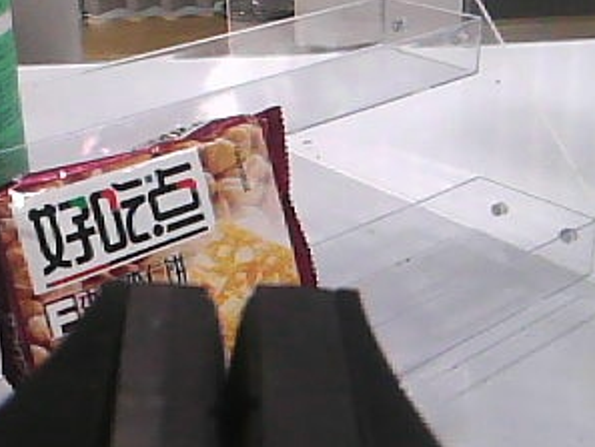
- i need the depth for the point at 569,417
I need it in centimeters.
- 42.9 cm
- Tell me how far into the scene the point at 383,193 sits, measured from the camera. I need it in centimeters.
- 63.4 cm
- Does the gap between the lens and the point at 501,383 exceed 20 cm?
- yes
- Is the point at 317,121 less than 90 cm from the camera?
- yes
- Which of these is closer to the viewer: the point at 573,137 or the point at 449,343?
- the point at 449,343
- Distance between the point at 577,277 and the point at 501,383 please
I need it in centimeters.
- 11.0 cm
